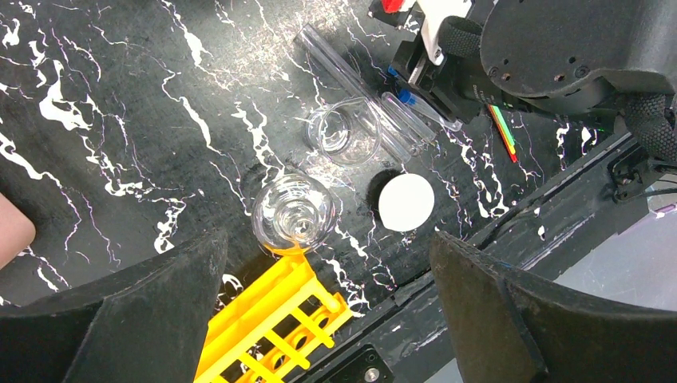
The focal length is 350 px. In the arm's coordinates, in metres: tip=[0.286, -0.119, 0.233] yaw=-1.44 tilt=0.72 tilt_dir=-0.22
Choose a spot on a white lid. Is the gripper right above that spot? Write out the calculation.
White lid: pixel (407, 195)
Going straight down, the gripper lands at: (267, 169)
Gap right in the image ≈ 0.146 m
Gap up in the image ≈ -0.030 m
Image right, in the arm's axes = (cos(yaw), sin(yaw)) = (cos(-1.44), sin(-1.44)) = (0.130, -0.991)
Image up, in the arm's axes = (-sin(yaw), cos(yaw)) = (0.991, 0.130)
Move = gap right · image right + gap up · image up = 0.146 · (0.130, -0.991) + (-0.030) · (0.991, 0.130) = (-0.011, -0.149) m
Target = tip + move = (0.286, -0.119) + (-0.011, -0.149) = (0.275, -0.268) m
Distance to move = √((-0.011)² + (-0.149)²) = 0.149 m
Lined up (within 0.02 m)? 0.149 ≥ 0.02, so no
